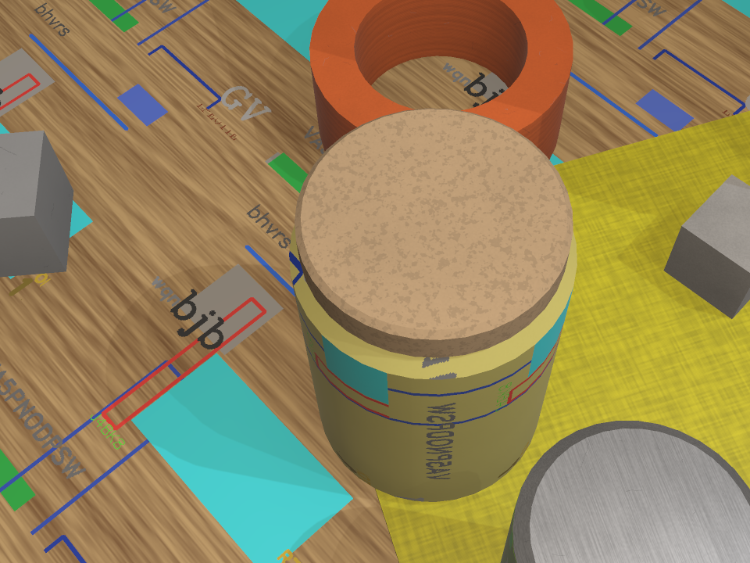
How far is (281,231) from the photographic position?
18.16 inches

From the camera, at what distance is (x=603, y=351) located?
1.387 feet

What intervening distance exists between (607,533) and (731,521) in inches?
1.26

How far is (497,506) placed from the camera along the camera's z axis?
1.283 ft

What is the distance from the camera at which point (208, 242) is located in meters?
0.460

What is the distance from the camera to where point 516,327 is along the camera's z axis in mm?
287

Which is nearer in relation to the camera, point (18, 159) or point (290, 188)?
point (18, 159)

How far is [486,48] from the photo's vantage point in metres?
0.492

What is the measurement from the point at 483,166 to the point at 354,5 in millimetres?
185

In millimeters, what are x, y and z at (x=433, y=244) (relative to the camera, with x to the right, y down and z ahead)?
(17, -11, 292)

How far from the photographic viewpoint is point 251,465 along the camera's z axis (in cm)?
40.5

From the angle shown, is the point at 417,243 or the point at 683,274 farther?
the point at 683,274

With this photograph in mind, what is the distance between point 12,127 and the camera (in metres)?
0.498

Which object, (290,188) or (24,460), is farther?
(290,188)

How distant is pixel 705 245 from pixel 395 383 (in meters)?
0.172

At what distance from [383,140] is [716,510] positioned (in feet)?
0.464

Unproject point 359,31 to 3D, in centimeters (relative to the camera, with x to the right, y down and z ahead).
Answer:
(-0.7, -11.2, 45.8)
